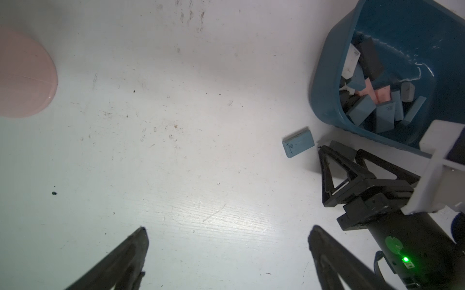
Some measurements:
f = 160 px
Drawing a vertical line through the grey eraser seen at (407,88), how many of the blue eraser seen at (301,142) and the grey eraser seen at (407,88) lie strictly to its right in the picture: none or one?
none
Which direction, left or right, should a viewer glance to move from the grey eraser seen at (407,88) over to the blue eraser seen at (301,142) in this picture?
left
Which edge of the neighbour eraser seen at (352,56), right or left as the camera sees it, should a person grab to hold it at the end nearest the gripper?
left
